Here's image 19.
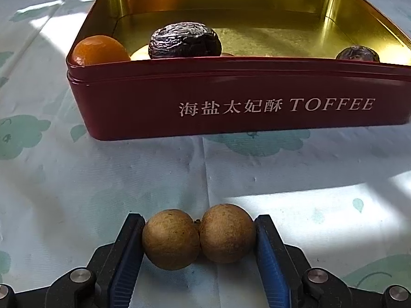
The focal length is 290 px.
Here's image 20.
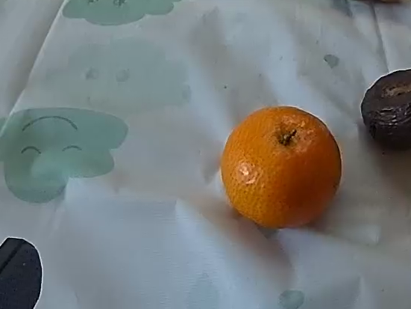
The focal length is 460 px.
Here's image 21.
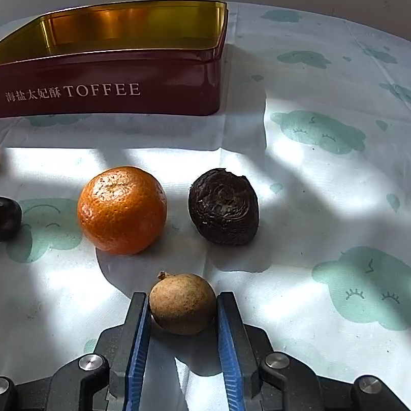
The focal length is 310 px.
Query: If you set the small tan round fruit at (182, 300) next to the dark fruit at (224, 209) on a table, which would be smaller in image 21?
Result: the small tan round fruit
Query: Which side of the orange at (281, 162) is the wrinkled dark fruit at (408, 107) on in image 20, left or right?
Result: right
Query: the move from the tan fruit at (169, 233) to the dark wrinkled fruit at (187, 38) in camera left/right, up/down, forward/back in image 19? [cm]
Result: right: 0.6 cm, then up: 8.4 cm, then forward: 2.6 cm
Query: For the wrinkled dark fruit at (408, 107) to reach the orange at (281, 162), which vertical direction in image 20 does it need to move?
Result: down
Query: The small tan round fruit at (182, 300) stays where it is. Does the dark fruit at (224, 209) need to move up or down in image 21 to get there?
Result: down
